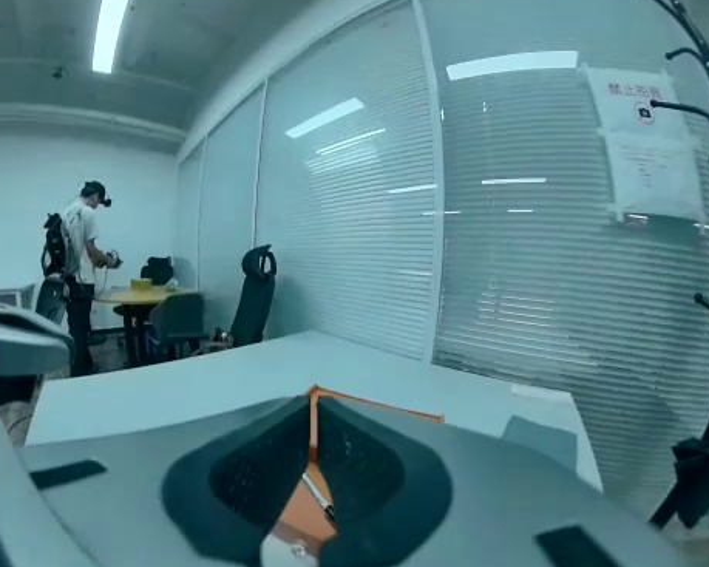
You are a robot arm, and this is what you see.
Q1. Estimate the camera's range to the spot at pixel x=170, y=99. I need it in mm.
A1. About 2153 mm.

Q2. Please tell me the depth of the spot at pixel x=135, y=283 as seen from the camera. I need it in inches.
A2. The depth is 66.7 in.

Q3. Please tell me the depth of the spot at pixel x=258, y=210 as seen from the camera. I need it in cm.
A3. That's 134.6 cm.

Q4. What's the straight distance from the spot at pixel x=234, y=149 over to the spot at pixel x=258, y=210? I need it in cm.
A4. Best guess: 71.6 cm.

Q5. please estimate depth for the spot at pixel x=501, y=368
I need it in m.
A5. 0.677 m from the camera.

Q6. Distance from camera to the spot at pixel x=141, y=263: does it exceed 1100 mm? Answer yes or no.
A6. Yes.

